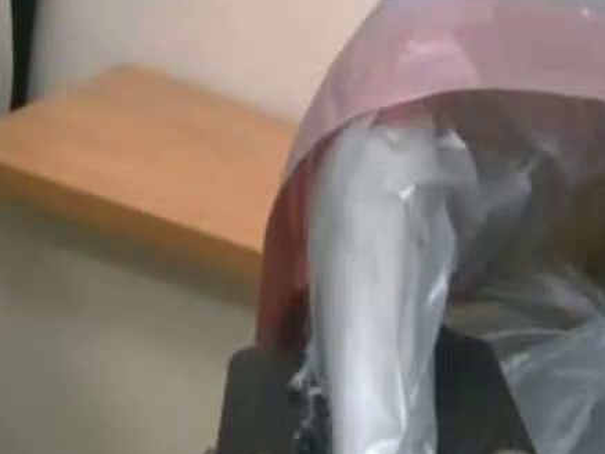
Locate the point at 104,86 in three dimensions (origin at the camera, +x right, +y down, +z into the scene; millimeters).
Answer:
(-160, -84, 549)

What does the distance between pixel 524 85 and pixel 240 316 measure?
0.273 metres

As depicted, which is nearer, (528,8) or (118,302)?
(528,8)

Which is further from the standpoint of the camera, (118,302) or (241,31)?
(241,31)

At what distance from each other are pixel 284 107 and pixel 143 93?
0.150 metres

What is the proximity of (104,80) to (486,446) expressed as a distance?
0.519 m

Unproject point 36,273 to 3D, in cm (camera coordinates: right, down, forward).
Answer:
(-14.9, 2.0, 37.6)

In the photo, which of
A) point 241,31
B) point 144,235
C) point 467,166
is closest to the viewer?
point 467,166

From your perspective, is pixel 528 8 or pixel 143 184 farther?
pixel 143 184

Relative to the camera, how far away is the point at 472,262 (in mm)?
151

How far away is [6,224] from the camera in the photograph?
0.368m

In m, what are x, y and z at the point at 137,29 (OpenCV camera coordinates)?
(-0.157, -0.140, 0.648)

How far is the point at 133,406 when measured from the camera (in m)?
0.396

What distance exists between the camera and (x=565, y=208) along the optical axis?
15.2cm

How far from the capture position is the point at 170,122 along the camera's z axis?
0.516 m

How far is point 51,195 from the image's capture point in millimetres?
359

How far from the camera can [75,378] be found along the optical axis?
0.391 m

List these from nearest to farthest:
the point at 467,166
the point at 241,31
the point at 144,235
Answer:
the point at 467,166
the point at 144,235
the point at 241,31

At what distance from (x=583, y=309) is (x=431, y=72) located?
0.213 ft

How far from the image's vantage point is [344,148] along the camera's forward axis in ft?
0.413

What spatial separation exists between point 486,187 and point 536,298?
32mm

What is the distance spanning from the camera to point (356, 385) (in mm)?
103
